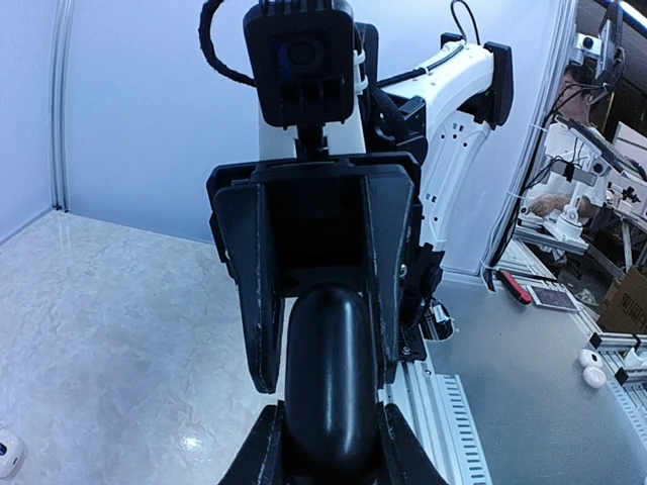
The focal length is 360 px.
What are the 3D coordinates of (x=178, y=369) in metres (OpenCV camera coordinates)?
(-0.178, 0.153, 0.391)

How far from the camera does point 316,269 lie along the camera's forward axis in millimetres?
164

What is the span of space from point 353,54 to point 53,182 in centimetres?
86.7

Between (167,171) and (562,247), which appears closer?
(167,171)

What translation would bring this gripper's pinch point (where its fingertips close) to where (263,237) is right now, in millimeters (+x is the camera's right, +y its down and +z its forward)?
(-23, -53, 31)

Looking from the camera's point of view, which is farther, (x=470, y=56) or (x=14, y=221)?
(x=14, y=221)

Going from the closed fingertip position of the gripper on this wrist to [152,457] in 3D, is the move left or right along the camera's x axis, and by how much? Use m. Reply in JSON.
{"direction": "left", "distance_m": 0.172}

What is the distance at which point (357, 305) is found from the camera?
0.096m

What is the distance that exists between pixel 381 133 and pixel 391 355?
0.170 meters

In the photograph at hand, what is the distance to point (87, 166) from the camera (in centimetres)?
68.2

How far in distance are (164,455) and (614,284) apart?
139.28 inches

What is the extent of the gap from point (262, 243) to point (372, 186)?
0.049m

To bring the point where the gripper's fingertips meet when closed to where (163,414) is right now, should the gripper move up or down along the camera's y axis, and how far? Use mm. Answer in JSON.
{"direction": "down", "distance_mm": 136}

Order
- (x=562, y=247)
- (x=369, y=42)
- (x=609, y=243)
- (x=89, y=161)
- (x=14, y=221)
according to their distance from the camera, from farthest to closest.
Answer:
(x=609, y=243), (x=562, y=247), (x=89, y=161), (x=14, y=221), (x=369, y=42)

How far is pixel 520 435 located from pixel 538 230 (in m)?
1.016

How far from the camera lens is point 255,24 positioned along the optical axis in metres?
0.096

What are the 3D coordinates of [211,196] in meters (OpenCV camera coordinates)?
(-0.053, -0.022, 0.162)

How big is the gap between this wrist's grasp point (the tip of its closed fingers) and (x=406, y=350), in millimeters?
428

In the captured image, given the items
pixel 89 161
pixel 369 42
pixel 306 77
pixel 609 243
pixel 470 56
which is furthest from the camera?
pixel 609 243

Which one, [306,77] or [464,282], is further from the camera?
[464,282]

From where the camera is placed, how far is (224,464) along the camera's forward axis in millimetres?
298

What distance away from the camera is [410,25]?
55.2 centimetres

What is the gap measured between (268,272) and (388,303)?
4.2cm

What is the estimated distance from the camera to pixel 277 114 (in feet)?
0.418

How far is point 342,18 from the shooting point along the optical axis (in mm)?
97

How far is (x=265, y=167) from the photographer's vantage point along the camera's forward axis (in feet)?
0.536

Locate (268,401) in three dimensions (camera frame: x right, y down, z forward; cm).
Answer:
(-6.5, 18.4, 38.4)
